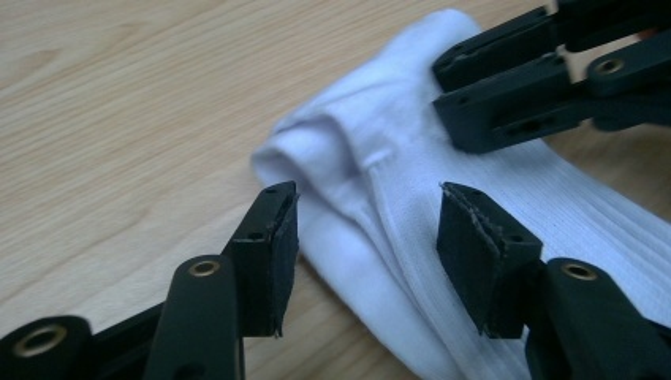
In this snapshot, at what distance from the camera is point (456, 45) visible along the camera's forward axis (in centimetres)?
11.6

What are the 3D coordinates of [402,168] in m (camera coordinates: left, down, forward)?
(-0.019, -0.006, 0.100)

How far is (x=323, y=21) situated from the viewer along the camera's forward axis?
0.174 m

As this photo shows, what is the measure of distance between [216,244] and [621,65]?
0.414 feet

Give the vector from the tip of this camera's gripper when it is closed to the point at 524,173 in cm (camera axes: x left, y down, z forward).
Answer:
(-5.5, -1.3, 0.3)

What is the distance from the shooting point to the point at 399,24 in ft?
0.585

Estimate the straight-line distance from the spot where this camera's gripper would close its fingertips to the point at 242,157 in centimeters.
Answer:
5.1

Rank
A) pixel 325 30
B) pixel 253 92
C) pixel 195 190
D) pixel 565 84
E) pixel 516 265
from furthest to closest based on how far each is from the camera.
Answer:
pixel 325 30, pixel 253 92, pixel 195 190, pixel 565 84, pixel 516 265

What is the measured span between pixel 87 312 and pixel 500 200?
12.8 cm

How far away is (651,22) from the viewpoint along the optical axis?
111mm

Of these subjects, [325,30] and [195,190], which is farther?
[325,30]

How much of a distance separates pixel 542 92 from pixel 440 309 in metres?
0.062

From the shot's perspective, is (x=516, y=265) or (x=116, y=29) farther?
(x=116, y=29)

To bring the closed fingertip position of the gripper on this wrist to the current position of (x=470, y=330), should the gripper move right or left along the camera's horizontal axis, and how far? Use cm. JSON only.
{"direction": "right", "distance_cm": 2.4}

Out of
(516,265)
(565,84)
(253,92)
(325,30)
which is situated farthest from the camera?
(325,30)

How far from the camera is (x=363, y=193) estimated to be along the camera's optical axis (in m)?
0.098

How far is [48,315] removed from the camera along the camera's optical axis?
0.098 meters

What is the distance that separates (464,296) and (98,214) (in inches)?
4.53

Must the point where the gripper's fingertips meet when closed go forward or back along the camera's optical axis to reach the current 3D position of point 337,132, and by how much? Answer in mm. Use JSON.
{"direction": "back", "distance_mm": 20}

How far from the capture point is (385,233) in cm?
9.5

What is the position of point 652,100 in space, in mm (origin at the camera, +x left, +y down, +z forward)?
(-80, -23, 86)

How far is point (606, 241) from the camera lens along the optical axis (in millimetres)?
104

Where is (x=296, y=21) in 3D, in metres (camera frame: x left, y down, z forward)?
(0.020, -0.085, 0.172)

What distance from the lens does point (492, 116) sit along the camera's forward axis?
0.316ft

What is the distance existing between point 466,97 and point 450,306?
0.187ft

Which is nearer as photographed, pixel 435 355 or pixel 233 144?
pixel 435 355

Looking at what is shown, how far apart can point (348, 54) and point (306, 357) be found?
0.131m
